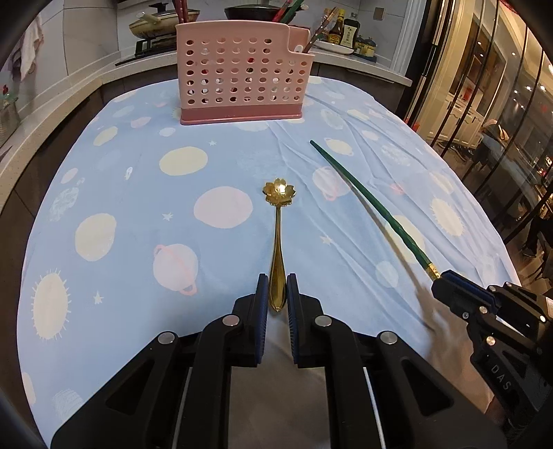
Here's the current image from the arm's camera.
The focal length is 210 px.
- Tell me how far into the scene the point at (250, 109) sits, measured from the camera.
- 26.3 centimetres.
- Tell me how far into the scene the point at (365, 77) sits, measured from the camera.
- 69.6 centimetres.
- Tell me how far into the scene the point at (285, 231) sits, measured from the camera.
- 16.8 centimetres.
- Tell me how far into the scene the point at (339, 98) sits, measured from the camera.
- 39.9 centimetres.
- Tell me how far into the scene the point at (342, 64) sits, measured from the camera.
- 62.4 centimetres.
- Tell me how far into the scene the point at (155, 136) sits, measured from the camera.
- 22.9 centimetres.
